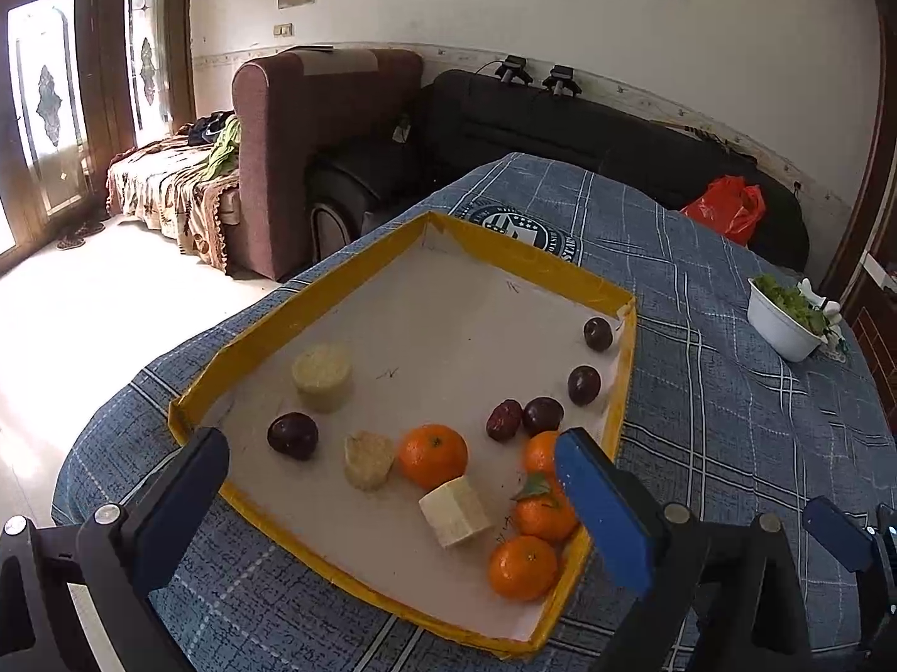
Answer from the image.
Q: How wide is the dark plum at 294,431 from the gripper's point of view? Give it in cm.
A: 2.9
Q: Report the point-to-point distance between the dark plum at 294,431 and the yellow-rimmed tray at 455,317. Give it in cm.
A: 17.4
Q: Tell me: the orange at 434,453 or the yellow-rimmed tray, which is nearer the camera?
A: orange
